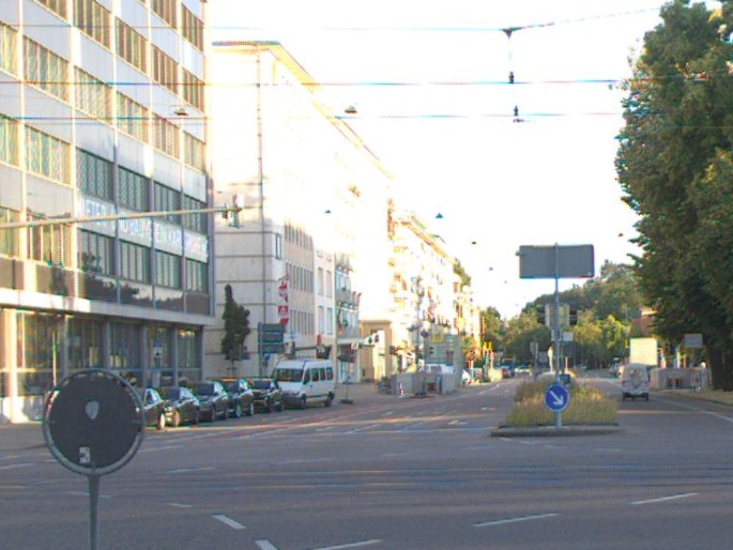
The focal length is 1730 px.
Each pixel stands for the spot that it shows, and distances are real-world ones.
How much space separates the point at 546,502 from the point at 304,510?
2.73 m

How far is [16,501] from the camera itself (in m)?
23.3

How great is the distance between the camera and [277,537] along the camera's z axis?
1663 centimetres

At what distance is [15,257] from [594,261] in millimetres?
29199

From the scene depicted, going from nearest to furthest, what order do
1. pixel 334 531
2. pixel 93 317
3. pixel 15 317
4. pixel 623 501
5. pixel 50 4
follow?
pixel 334 531 → pixel 623 501 → pixel 15 317 → pixel 50 4 → pixel 93 317

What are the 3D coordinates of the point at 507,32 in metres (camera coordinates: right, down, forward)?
(1.75, -2.85, 21.50)

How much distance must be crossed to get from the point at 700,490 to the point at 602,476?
3.42 metres

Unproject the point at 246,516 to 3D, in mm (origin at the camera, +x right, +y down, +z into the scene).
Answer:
(-1292, 2500, 19051)

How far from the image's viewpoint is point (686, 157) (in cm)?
6884

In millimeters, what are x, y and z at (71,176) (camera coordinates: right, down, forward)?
(-12336, -3950, 75847)

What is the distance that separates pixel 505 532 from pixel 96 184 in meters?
64.8

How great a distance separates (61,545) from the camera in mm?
16801

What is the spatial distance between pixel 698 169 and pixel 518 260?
2484cm

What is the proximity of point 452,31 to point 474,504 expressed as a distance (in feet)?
18.7

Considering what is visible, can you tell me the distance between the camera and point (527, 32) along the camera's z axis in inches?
844

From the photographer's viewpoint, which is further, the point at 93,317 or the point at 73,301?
the point at 93,317

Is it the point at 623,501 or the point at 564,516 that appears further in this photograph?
the point at 623,501

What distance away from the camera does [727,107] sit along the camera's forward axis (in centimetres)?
6680

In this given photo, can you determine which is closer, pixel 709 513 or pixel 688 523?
pixel 688 523

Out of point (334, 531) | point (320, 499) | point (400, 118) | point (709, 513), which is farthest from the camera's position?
point (400, 118)

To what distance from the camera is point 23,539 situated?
685 inches

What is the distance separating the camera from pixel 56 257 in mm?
73259

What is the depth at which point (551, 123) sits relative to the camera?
29.9 meters
